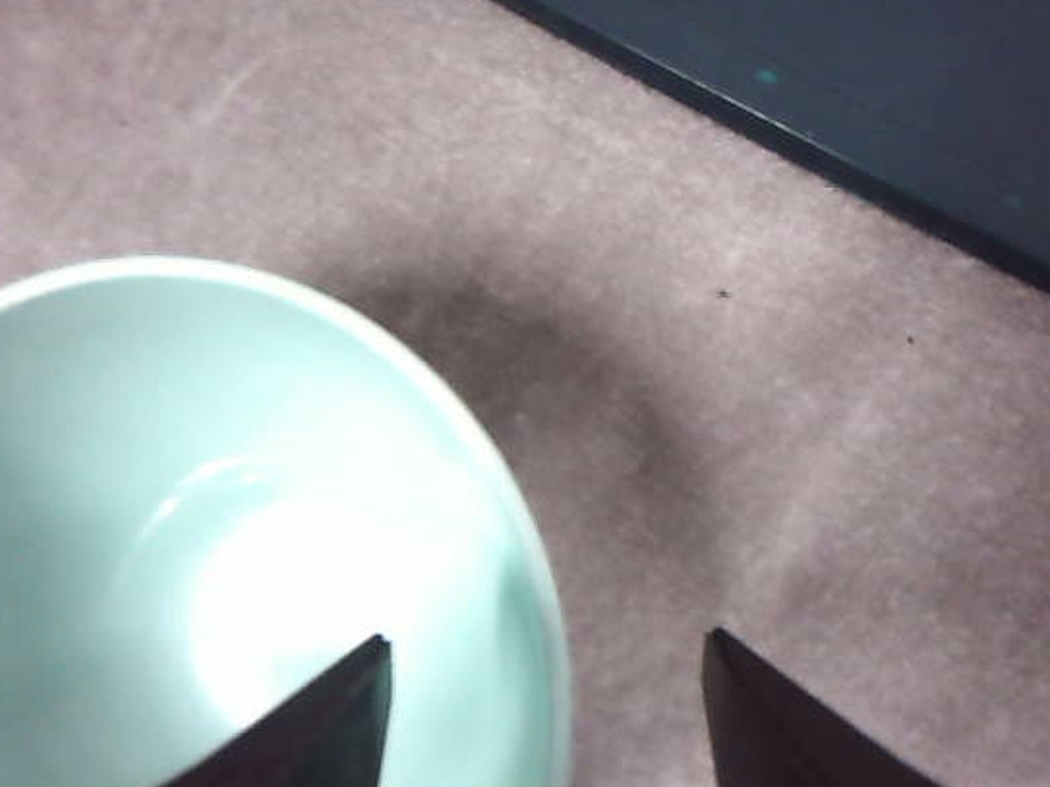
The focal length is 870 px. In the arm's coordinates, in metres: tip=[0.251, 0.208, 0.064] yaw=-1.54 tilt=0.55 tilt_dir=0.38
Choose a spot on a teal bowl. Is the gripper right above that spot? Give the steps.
Teal bowl: pixel (192, 478)
Going straight down, the gripper lands at: (552, 661)
Error right in the image ≈ -0.073 m
Error up in the image ≈ 0.030 m
Image right, in the arm's axes = (cos(yaw), sin(yaw)) = (cos(-1.54), sin(-1.54)) = (0.031, -1.000)
Image up, in the arm's axes = (-sin(yaw), cos(yaw)) = (1.000, 0.031)
Move = error right × image right + error up × image up = -0.073 × (0.031, -1.000) + 0.030 × (1.000, 0.031) = (0.028, 0.074) m
Goal = tip + move = (0.251, 0.208) + (0.028, 0.074) = (0.279, 0.282) m
Length of the move = √(0.028² + 0.074²) = 0.079 m
Lined up (within 0.02 m)? 0.079 ≥ 0.02, so no
